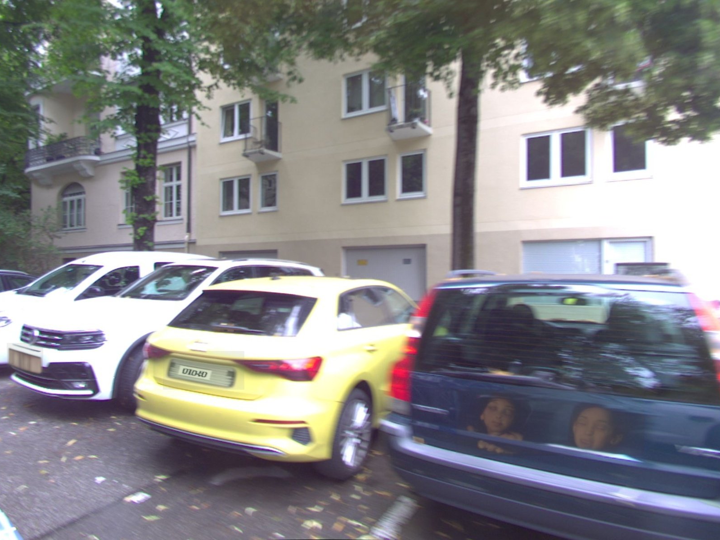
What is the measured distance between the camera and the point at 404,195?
546 inches

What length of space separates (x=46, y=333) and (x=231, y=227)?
1309cm

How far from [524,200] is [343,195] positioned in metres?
5.54

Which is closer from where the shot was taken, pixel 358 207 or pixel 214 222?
pixel 358 207

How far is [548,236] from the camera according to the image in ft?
39.4

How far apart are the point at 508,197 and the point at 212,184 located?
1108cm

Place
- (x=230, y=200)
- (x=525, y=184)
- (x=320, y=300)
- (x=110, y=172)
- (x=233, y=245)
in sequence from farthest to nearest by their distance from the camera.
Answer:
(x=110, y=172)
(x=230, y=200)
(x=233, y=245)
(x=525, y=184)
(x=320, y=300)

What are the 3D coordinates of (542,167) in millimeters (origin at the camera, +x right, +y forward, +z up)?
(6159, 15822, 3384)

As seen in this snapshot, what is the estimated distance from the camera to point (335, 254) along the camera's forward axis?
48.7ft

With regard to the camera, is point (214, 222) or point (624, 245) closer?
point (624, 245)

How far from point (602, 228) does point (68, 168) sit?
917 inches

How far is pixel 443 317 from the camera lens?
97.4 inches

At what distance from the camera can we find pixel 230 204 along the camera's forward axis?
19088 mm

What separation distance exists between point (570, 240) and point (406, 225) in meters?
4.40

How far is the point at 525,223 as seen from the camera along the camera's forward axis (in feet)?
40.4

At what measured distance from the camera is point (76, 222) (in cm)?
2210

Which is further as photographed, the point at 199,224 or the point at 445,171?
the point at 199,224

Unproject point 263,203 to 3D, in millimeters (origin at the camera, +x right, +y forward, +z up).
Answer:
(-3635, 16617, 2418)

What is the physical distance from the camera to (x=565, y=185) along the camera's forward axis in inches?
469

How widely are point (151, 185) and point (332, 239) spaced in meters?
6.07

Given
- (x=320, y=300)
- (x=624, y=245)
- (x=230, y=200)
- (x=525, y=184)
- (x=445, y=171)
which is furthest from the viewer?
(x=230, y=200)

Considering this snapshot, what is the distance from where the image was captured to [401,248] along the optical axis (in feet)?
45.8

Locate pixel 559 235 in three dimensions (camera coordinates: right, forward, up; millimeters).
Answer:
(5070, 11916, 870)
